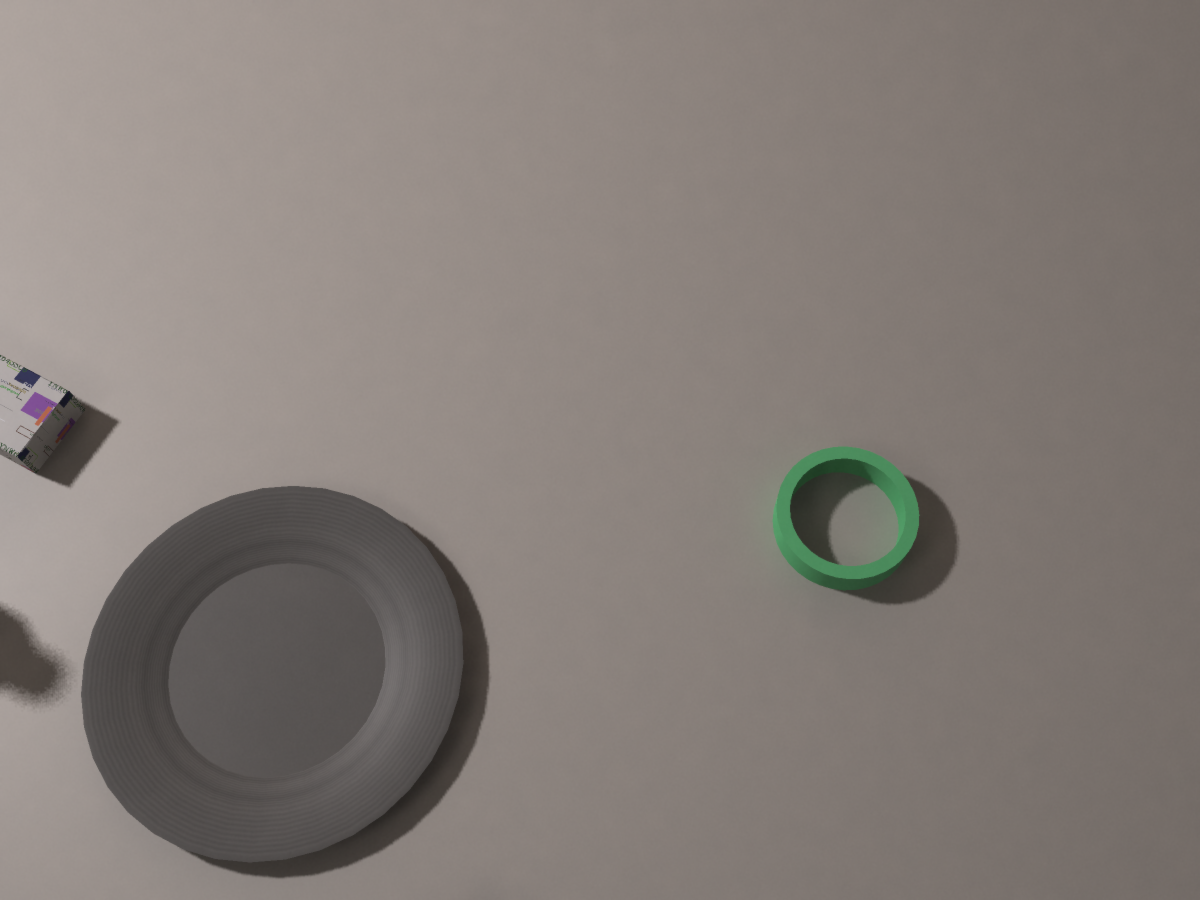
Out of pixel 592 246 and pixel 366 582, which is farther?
pixel 592 246

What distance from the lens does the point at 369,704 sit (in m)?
0.814

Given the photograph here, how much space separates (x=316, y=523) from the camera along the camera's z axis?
33.73 inches

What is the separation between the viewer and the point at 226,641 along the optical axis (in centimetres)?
83.3

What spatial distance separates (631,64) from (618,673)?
49.7cm

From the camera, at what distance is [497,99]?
1.011 metres

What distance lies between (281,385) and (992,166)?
0.561m

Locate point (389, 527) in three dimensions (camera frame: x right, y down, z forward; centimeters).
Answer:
(-14.1, 5.2, 85.2)

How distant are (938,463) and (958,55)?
0.360 metres

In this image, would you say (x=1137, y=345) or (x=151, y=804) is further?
(x=1137, y=345)

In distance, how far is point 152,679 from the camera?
2.691 ft

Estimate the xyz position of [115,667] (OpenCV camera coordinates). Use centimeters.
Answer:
(-31.2, 14.0, 81.9)

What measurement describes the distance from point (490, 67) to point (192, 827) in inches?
24.21

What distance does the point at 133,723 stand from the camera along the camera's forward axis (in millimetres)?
805

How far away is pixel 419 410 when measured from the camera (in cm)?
90.2

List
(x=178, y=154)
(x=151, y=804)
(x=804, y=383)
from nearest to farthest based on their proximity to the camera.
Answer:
(x=151, y=804)
(x=804, y=383)
(x=178, y=154)

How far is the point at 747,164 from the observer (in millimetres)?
981
